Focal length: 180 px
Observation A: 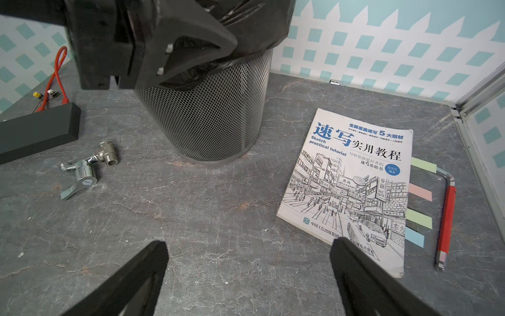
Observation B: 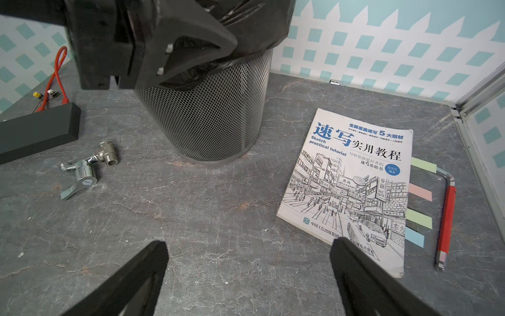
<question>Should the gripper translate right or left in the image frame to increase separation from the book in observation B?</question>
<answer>left</answer>
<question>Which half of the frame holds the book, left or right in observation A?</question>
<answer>right</answer>
